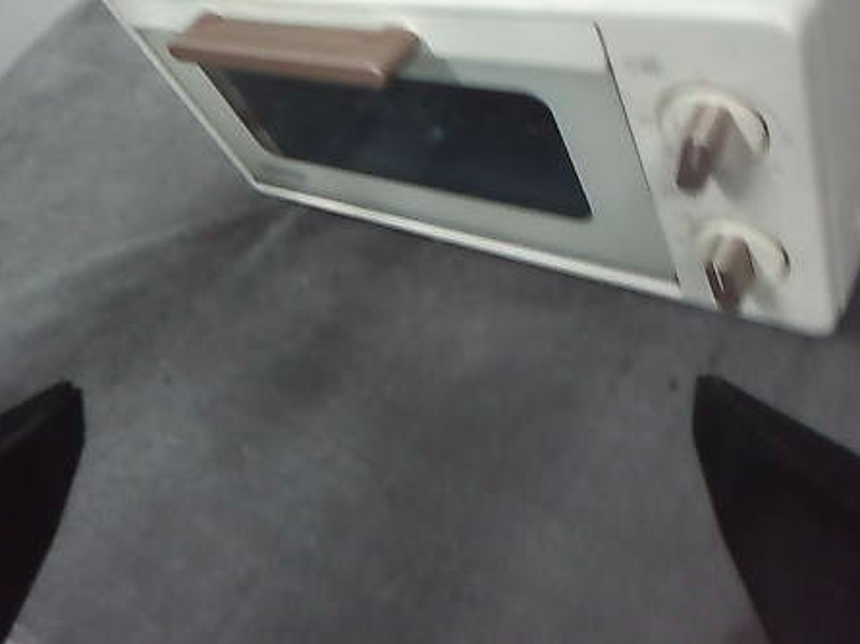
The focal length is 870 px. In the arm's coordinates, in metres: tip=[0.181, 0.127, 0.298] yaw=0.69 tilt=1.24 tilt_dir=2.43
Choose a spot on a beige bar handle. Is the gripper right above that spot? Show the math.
Beige bar handle: pixel (322, 54)
Where the gripper would land: below the picture
Error right in the picture ≈ -0.067 m
Error up in the picture ≈ 0.237 m
Picture right, in the arm's axes = (cos(yaw), sin(yaw)) = (cos(0.69), sin(0.69)) = (0.771, 0.637)
Picture up, in the arm's axes = (-sin(yaw), cos(yaw)) = (-0.637, 0.771)
Move = error right × picture right + error up × picture up = -0.067 × (0.771, 0.637) + 0.237 × (-0.637, 0.771) = (-0.203, 0.140) m
New position = tip + move = (0.181, 0.127) + (-0.203, 0.140) = (-0.022, 0.267) m
Distance to move = √((-0.203)² + 0.140²) = 0.247 m
Lined up (within 0.02 m)? 0.247 ≥ 0.02, so no
